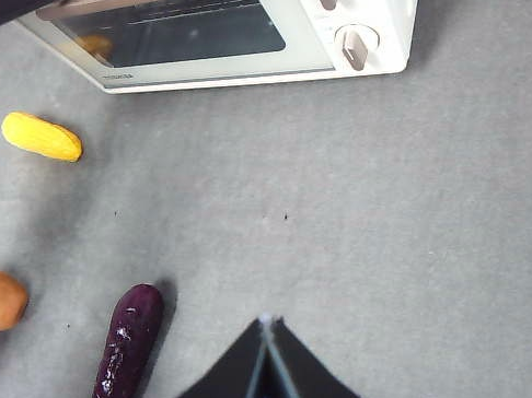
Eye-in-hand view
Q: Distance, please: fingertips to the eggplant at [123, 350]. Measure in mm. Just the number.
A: 369
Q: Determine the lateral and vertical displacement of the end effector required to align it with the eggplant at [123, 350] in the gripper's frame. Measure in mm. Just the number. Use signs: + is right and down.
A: [-139, 197]
